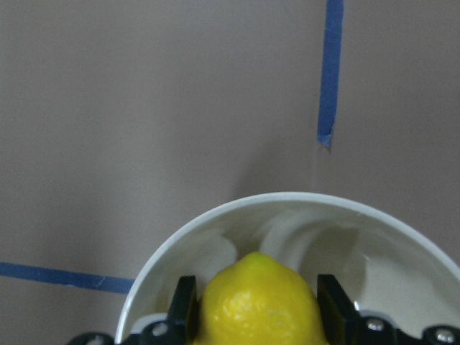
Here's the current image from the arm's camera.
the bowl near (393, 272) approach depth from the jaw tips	2.5 centimeters
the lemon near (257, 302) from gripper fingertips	3.0 centimeters
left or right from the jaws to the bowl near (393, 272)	right
